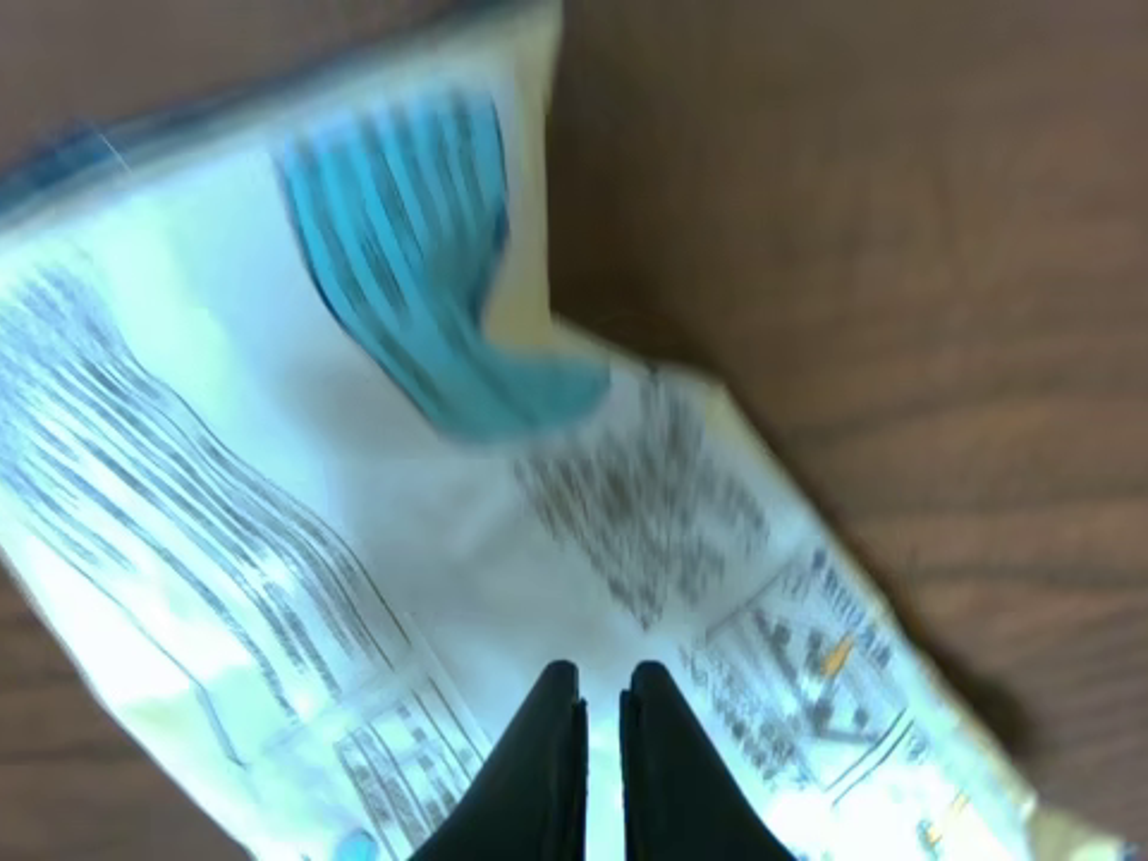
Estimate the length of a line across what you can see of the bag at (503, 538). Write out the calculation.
Actual size: about 13.4 cm
Edge pixels: (166, 767), (721, 392)
Size in pixels = sqrt((721 - 166)^2 + (767 - 392)^2) = 670 px
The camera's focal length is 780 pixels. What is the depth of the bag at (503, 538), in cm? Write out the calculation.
Distance from the camera = focal length * actual size / size in pixels = 780 * 13.4 / 670 = 15.6 cm
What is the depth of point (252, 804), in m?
0.149
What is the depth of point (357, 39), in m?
0.174
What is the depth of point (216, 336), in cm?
15.7
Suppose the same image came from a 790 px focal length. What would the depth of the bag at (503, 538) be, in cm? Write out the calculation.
Distance from the camera = focal length * actual size / size in pixels = 790 * 13.4 / 670 = 15.8 cm
